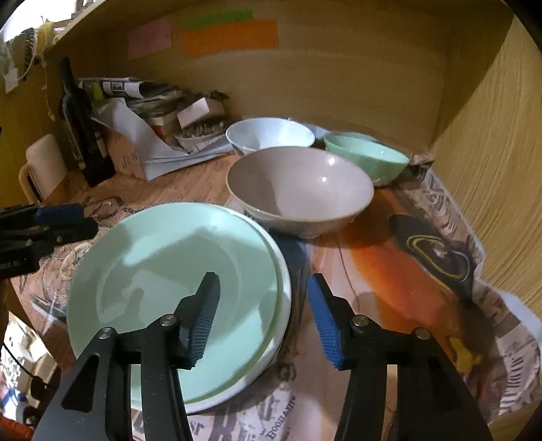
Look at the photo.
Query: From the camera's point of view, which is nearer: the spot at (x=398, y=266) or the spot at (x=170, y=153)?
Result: the spot at (x=398, y=266)
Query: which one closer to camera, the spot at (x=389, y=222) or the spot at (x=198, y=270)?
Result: the spot at (x=198, y=270)
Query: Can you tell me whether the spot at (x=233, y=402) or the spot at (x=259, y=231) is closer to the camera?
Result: the spot at (x=233, y=402)
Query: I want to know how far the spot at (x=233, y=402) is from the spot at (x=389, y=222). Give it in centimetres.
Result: 25.5 cm
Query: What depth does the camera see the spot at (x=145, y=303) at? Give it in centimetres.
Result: 15.7 cm
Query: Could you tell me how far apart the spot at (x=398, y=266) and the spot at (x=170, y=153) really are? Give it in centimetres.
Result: 40.6 cm
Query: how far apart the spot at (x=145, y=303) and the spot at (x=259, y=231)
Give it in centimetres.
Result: 12.1 cm
